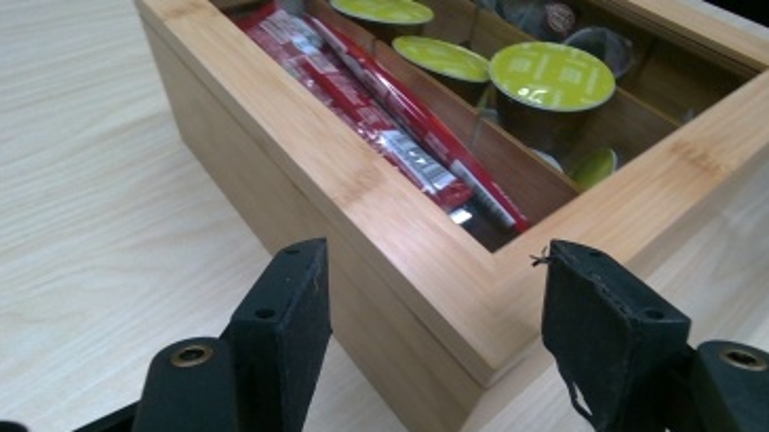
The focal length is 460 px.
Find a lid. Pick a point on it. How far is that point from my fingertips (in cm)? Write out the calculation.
Where the fingertips would meet: pixel (439, 283), depth ≈ 11.4 cm
Lid: pixel (550, 76), depth ≈ 19.3 cm
Forward = object depth - fingertip depth = 19.3 - 11.4 = 7.9 cm
Right of the fingertips ≈ 5.4 cm
Down from the fingertips ≈ -8.2 cm
Total distance = sqrt(forward^2 + right^2 + down^2) = sqrt(7.9^2 + 5.4^2 + (-8.2)^2) = 12.6 cm
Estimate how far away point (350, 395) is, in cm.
18.5
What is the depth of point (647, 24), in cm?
23.8
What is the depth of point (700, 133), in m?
0.166
